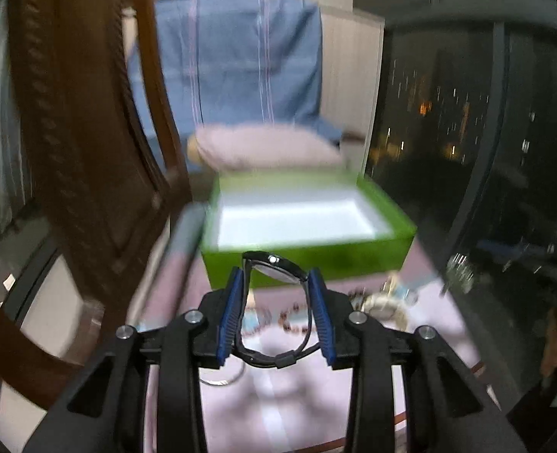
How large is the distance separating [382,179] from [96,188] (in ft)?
4.379

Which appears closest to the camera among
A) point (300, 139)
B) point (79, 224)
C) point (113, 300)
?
point (79, 224)

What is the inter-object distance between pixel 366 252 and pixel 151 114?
365 mm

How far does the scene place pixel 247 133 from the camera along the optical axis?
0.615 m

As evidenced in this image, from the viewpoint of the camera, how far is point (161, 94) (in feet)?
0.961

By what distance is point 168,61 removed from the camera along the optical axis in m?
0.777

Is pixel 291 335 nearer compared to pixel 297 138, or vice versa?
pixel 291 335

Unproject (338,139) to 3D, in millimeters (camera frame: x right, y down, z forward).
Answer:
(258, -371, 936)

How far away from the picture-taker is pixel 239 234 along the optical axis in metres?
0.378

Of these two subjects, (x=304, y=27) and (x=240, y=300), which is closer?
(x=240, y=300)

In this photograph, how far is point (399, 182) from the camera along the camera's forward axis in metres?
1.093

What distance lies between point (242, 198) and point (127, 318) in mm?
299

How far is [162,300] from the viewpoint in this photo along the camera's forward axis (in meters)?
0.223

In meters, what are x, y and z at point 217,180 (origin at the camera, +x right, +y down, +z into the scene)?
(-0.105, -0.079, 0.394)

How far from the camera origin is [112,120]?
0.183 metres

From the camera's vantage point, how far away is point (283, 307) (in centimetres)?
26.8

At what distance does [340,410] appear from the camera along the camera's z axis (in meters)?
0.163

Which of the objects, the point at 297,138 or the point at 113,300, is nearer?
the point at 113,300

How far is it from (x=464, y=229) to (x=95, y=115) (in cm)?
99.7

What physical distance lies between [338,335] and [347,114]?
4.166 feet

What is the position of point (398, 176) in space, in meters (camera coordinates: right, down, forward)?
(0.628, -0.254, 1.096)

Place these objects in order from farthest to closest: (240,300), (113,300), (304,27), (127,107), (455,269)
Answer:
(304,27) → (455,269) → (127,107) → (113,300) → (240,300)

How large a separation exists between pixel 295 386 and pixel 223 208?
1.087 feet
